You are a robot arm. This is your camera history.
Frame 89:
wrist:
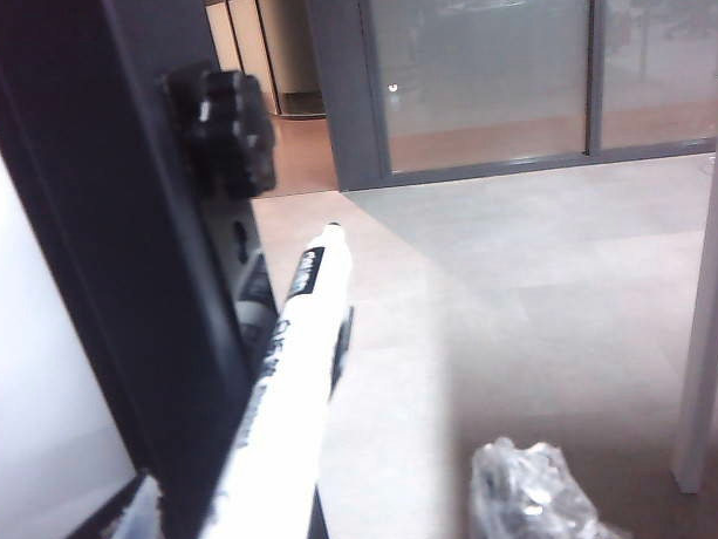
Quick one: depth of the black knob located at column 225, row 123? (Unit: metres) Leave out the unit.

0.09

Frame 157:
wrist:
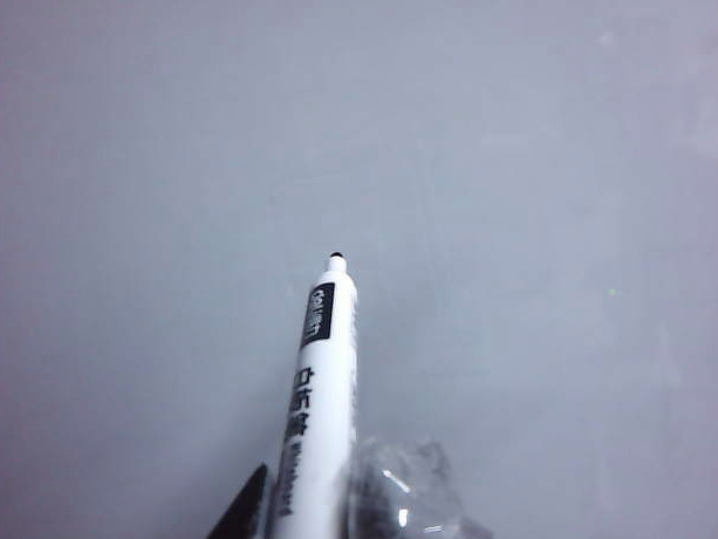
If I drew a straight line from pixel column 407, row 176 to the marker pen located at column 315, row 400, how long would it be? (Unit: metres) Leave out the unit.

0.21

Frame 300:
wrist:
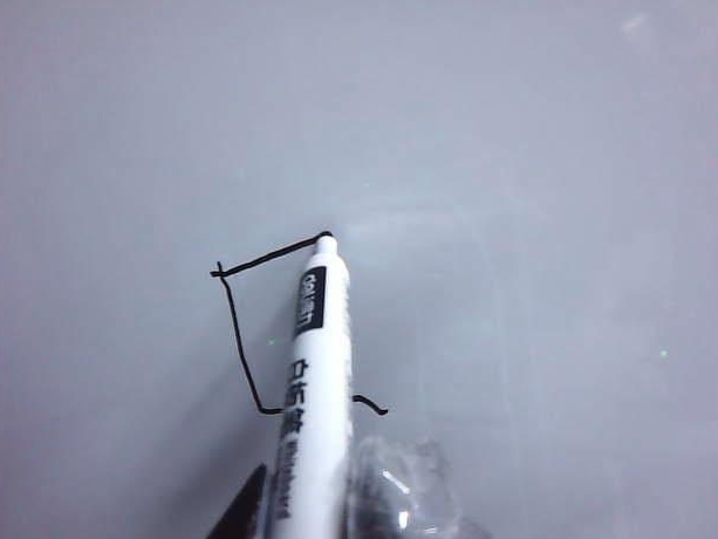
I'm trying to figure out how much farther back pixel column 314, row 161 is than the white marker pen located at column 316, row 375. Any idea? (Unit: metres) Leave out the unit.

0.06

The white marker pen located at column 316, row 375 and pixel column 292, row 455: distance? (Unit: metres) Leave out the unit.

0.02

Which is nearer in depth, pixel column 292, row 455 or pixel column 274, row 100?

pixel column 292, row 455

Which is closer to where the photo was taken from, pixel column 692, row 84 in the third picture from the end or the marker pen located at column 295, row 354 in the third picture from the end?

marker pen located at column 295, row 354 in the third picture from the end

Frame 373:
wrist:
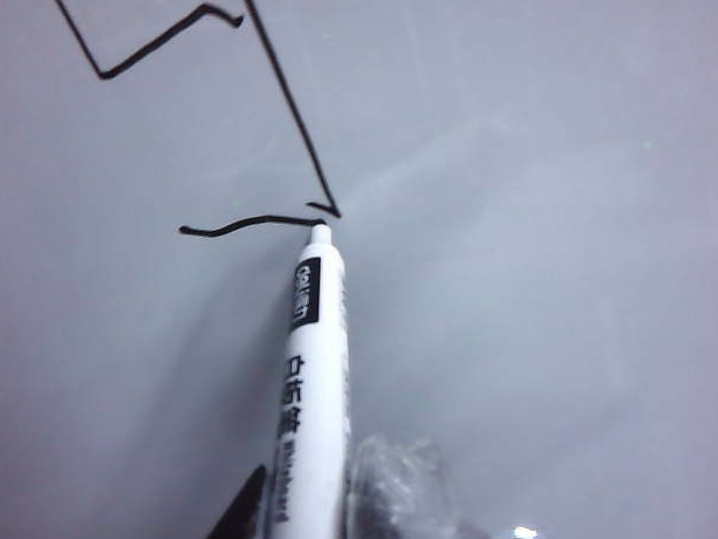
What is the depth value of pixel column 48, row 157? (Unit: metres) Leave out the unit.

0.17

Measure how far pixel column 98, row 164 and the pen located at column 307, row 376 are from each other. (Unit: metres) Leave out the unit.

0.11

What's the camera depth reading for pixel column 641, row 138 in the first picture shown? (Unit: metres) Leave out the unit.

2.70

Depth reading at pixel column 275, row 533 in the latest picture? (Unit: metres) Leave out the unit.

0.08

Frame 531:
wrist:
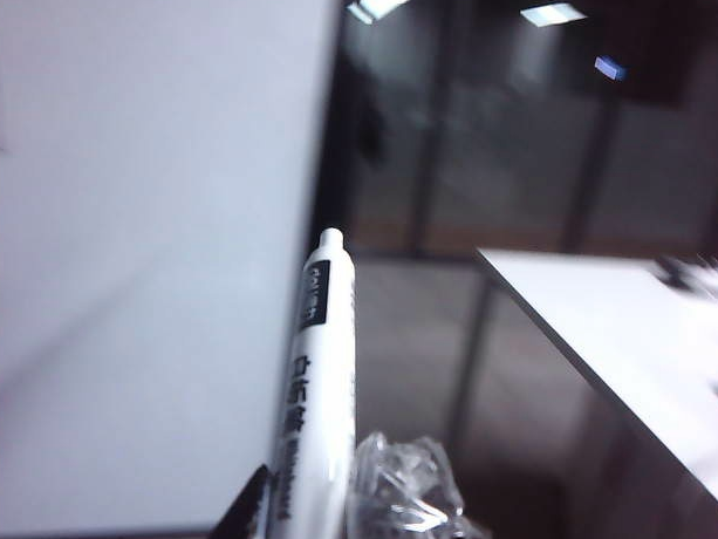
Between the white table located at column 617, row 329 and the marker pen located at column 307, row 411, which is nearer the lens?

marker pen

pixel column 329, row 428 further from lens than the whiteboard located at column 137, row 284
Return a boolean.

False

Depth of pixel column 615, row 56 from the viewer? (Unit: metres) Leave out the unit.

3.03

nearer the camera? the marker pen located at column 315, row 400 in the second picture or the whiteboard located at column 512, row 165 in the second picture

marker pen

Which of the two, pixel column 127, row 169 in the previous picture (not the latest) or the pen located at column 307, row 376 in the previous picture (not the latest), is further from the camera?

pixel column 127, row 169 in the previous picture (not the latest)

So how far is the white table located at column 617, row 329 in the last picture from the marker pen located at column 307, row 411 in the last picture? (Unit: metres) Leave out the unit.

0.98

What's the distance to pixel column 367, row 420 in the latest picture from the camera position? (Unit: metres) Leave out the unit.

1.88

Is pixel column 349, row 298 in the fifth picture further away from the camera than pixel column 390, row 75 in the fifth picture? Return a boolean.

False

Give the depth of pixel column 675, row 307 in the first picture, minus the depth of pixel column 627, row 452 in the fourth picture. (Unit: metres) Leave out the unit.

1.41

